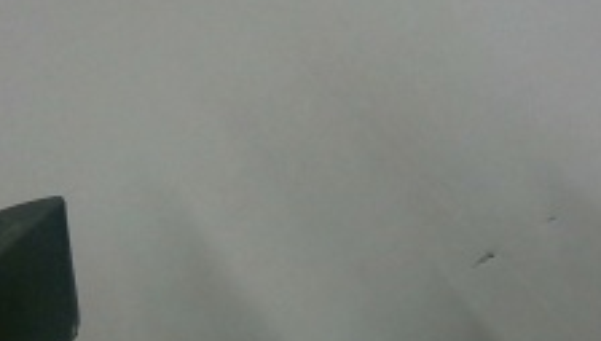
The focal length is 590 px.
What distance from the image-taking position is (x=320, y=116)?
0.154m

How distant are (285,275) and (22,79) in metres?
0.098

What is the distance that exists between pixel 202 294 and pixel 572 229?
87mm

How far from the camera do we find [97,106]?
161 mm

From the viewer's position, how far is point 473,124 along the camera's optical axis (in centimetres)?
14.9

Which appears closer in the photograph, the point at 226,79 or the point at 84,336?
the point at 84,336

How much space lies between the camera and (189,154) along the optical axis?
0.497ft

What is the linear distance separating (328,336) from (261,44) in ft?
0.277

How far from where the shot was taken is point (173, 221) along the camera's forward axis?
0.143m

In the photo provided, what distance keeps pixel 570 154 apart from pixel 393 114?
0.044 meters

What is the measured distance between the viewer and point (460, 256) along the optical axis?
133 mm

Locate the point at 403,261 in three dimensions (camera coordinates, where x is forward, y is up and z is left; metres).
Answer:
(0.133, -0.021, -0.024)

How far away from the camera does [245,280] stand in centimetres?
13.4

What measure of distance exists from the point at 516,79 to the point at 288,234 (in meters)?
0.074

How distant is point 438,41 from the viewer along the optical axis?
0.533 ft

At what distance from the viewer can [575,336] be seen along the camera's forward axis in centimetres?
12.3

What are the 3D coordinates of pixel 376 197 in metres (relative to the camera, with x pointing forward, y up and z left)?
(0.142, -0.007, -0.018)

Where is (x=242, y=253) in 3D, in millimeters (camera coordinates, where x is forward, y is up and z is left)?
(137, -20, 14)

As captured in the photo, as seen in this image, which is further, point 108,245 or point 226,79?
point 226,79

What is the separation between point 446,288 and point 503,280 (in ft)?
0.042
